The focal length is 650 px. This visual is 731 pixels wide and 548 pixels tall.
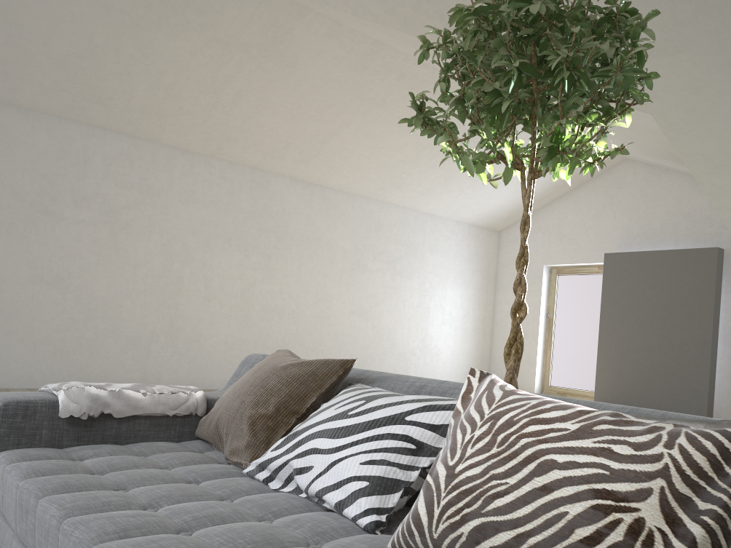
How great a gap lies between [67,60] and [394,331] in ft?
17.8

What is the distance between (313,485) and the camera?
4.52 ft

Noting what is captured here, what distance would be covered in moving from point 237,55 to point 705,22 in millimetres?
4128

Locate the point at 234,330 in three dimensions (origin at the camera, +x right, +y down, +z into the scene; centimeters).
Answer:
(-162, 70, 806)

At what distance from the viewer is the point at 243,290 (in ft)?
26.8

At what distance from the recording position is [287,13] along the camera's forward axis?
6094 millimetres

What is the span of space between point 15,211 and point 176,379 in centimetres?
240

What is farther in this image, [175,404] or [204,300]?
[204,300]

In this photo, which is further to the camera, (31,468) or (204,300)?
(204,300)

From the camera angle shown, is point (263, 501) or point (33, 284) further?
point (33, 284)

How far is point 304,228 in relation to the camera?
8.75 meters

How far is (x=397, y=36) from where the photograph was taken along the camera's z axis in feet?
19.4

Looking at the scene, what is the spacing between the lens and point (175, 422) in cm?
209

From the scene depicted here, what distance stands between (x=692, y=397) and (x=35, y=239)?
25.6 ft

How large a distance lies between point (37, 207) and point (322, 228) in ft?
11.3

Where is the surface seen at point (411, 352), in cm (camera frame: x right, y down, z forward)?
(71, 121, 988)

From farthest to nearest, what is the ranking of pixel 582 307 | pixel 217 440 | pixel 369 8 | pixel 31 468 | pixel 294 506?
pixel 582 307
pixel 369 8
pixel 217 440
pixel 31 468
pixel 294 506

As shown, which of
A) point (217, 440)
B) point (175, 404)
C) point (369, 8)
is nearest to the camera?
point (217, 440)

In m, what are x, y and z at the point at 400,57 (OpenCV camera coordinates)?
(0.36, -2.21, 6.82)

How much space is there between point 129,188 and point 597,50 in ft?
21.3

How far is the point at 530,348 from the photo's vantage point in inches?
408

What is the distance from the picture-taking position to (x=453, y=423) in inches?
44.6

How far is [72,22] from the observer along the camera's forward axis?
587 cm
